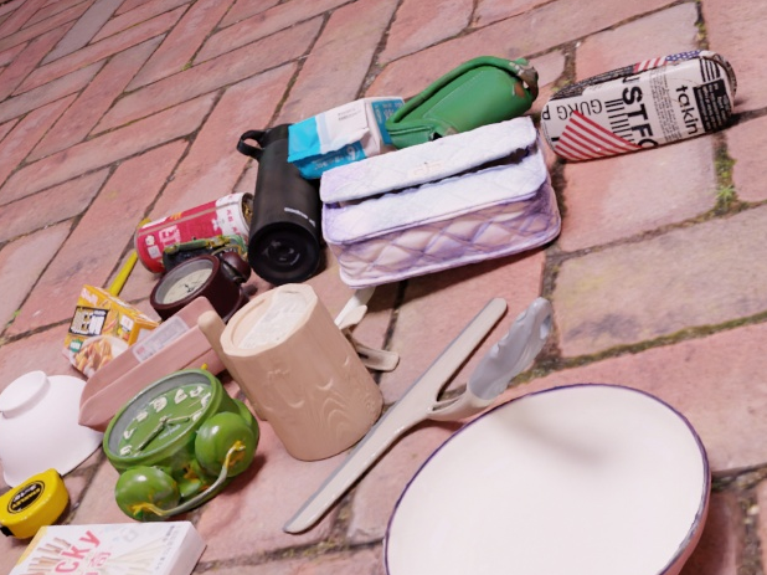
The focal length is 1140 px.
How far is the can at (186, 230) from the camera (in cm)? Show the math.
Opposite edges: (136, 249), (250, 218)
Physical span across the view ≈ 12.4 cm
Span in the image = √((250 − 136)² + (249 − 218)²) = 118 px
Depth = focal length × physical span ÷ span in the image = 1140 × 12.4 ÷ 118 = 119.8 cm
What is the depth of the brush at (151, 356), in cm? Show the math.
Opposite edges: (78, 417), (213, 350)
Physical span across the view ≈ 12.7 cm
Span in the image = √((213 − 78)² + (417 − 350)²) = 151 px
Depth = focal length × physical span ÷ span in the image = 1140 × 12.7 ÷ 151 = 95.9 cm
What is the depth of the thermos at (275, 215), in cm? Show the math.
Opposite edges: (273, 126), (290, 283)
Physical span across the view ≈ 15.7 cm
Span in the image = √((290 − 273)² + (283 − 126)²) = 158 px
Depth = focal length × physical span ÷ span in the image = 1140 × 15.7 ÷ 158 = 113.3 cm
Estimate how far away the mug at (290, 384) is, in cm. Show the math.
Opposite edges: (251, 299), (351, 447)
Physical span across the view ≈ 13.2 cm
Span in the image = √((351 − 251)² + (447 − 299)²) = 179 px
Depth = focal length × physical span ÷ span in the image = 1140 × 13.2 ÷ 179 = 84.1 cm
